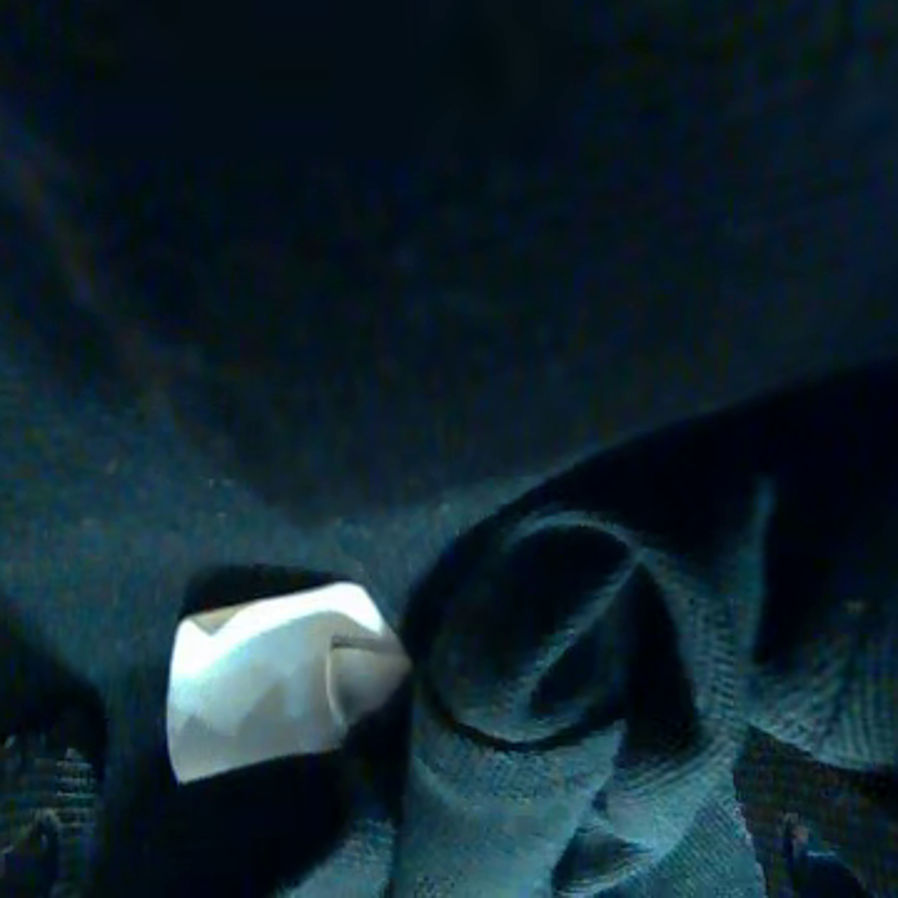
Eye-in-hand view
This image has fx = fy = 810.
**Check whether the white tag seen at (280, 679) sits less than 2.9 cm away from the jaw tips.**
yes

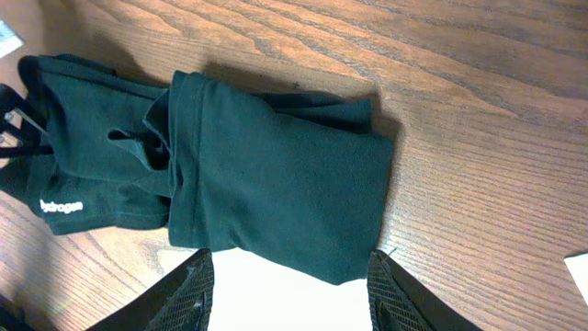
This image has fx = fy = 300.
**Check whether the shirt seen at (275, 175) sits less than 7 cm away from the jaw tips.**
no

